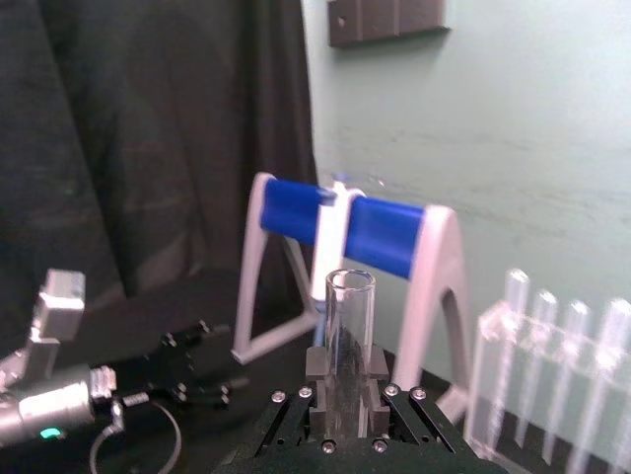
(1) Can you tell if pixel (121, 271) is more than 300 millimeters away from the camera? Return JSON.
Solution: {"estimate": true}
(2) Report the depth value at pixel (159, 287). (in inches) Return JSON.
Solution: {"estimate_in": 32.8}
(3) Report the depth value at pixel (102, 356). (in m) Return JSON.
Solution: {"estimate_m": 0.621}
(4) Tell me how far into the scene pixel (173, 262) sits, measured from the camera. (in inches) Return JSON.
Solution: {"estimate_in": 33.8}
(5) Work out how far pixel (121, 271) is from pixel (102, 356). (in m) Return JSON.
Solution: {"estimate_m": 0.212}
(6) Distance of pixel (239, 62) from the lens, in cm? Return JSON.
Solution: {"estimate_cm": 80.9}
